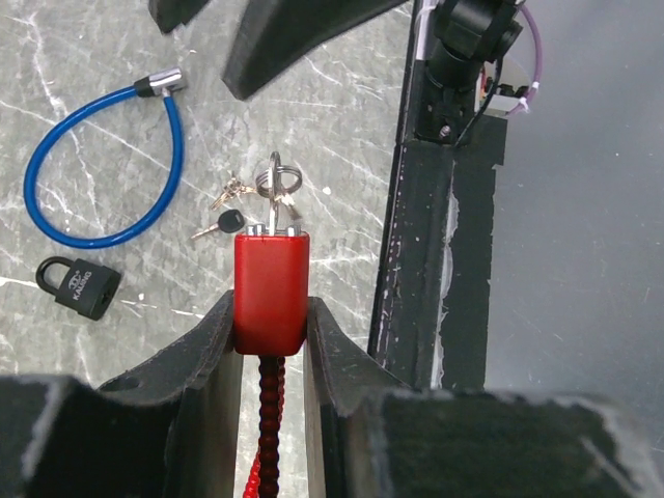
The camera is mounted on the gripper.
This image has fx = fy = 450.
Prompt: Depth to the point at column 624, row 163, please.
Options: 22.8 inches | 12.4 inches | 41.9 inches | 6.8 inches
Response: 22.8 inches

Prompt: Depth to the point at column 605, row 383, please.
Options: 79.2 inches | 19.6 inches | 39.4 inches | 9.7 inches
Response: 19.6 inches

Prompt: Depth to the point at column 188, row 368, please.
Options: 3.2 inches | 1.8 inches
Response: 3.2 inches

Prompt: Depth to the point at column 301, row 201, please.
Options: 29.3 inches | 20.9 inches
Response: 20.9 inches

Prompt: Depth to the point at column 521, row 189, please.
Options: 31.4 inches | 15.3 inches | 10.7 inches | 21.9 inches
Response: 21.9 inches

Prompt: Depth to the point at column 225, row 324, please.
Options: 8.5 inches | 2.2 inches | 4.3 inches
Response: 4.3 inches

